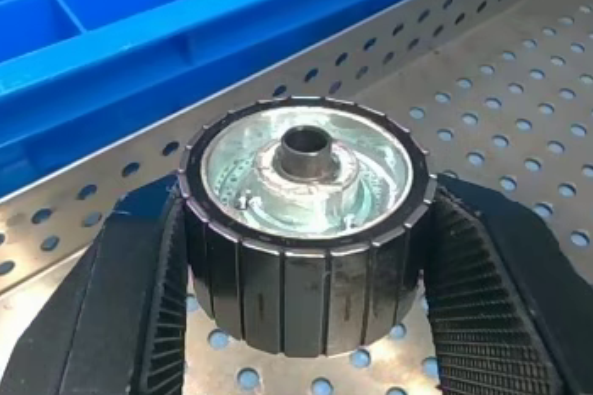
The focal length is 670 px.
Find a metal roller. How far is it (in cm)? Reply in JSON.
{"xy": [307, 192], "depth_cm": 8.8}
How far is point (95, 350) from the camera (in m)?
0.062
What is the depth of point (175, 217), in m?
0.084
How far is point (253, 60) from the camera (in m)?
0.245
